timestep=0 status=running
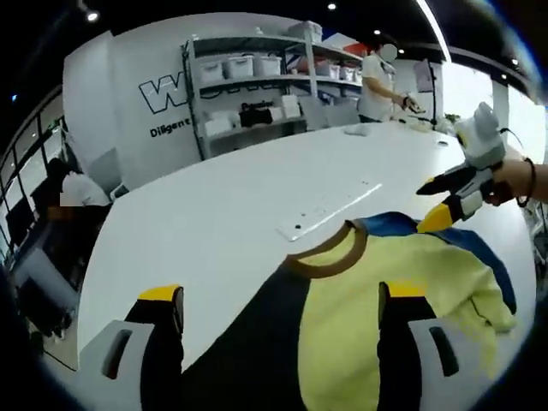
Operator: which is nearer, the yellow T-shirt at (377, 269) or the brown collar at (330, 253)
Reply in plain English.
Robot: The yellow T-shirt.
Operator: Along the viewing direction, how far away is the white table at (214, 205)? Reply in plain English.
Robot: The white table at (214, 205) sits about 39.8cm away.
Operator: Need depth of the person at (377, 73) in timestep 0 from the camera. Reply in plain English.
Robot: It's roughly 107.8cm from the lens.
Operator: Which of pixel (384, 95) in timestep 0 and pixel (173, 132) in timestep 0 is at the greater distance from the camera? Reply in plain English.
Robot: It would be pixel (173, 132) in timestep 0.
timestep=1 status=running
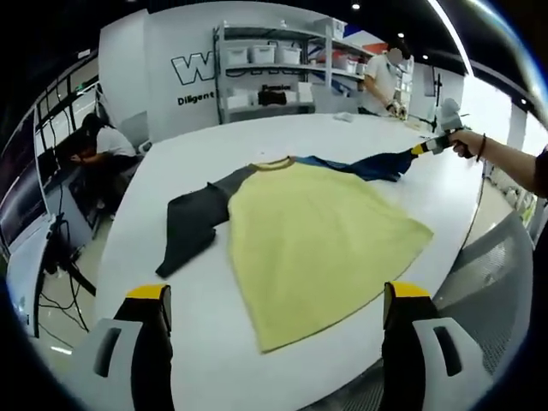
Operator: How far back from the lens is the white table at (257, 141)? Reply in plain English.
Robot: Estimated at 68.3cm.
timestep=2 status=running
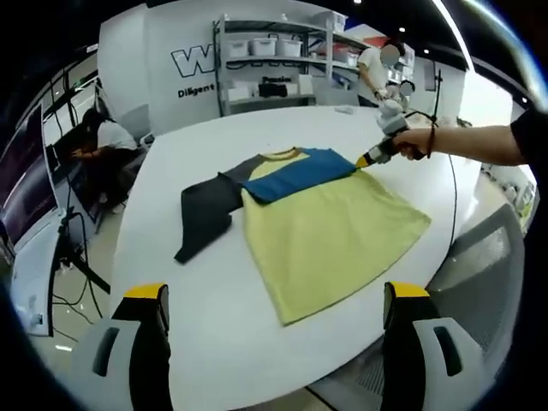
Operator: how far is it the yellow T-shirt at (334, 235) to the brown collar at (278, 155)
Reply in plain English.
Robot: The distance is about 31.4cm.
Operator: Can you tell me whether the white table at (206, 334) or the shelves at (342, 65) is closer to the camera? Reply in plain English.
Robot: Should be the white table.
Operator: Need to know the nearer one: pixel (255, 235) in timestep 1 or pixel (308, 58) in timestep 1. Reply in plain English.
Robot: It looks like pixel (255, 235) in timestep 1 is nearer.
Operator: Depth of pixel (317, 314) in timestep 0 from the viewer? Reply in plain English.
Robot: Depth: 16.9cm.
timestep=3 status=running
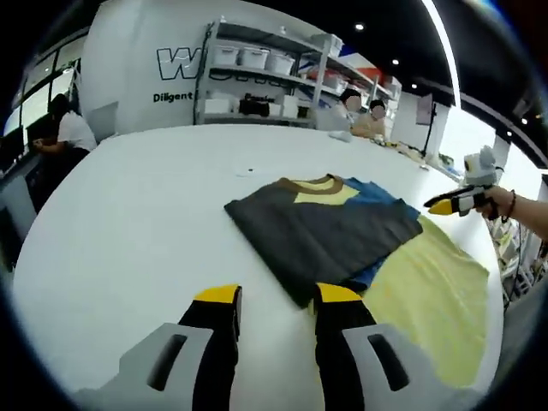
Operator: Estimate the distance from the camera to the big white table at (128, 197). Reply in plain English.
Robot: About 20.7cm.
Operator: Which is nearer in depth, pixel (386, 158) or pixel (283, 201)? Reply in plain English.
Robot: It looks like pixel (283, 201) is nearer.
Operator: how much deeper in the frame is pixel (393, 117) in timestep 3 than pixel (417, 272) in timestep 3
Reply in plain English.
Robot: Just about 356.4cm.
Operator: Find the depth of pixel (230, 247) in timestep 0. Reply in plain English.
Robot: It's 28.2cm away.
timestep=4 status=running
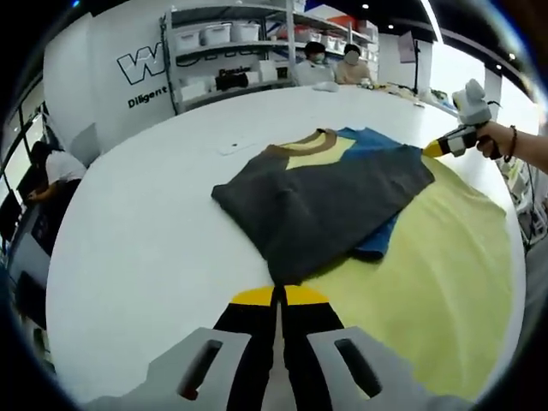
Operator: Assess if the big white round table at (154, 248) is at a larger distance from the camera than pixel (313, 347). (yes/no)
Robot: Yes.
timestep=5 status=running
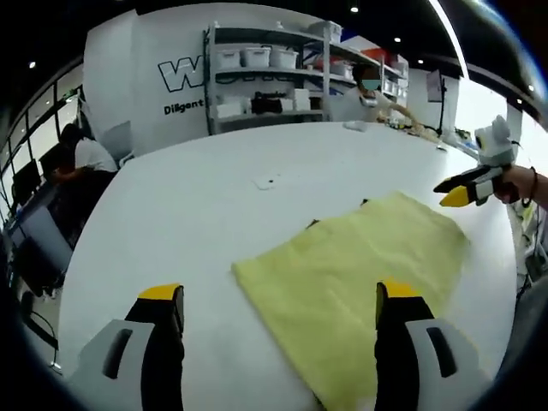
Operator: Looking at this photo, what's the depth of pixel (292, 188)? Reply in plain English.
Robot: That's 35.2cm.
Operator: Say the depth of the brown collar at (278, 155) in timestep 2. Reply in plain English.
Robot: It's roughly 51.9cm from the lens.
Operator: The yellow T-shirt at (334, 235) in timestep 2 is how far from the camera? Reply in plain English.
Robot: About 29.3cm.
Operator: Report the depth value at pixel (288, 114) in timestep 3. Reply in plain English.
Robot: About 219.5cm.
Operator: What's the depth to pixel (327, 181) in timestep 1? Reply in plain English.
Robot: 42.5cm or so.
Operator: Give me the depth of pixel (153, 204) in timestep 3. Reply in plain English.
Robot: 20.7cm, roughly.
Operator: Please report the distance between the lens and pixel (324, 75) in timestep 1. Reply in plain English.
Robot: It's roughly 256.4cm from the lens.
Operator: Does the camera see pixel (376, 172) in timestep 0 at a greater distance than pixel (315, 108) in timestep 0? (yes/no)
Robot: No.
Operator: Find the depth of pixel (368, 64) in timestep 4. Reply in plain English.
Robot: Depth: 288.1cm.
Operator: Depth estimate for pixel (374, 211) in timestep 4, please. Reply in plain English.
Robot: Roughly 16.5cm.
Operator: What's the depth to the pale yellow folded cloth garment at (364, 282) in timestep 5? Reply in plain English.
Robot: Its depth is about 17.4cm.
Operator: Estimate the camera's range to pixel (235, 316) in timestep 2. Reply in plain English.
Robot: About 19.8cm.
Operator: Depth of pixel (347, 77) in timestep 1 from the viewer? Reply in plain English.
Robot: Looks like 273.3cm.
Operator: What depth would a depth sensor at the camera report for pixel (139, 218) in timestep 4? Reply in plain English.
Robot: Somewhere near 18.9cm.
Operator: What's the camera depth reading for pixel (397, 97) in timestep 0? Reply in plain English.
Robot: It's about 102.3cm away.
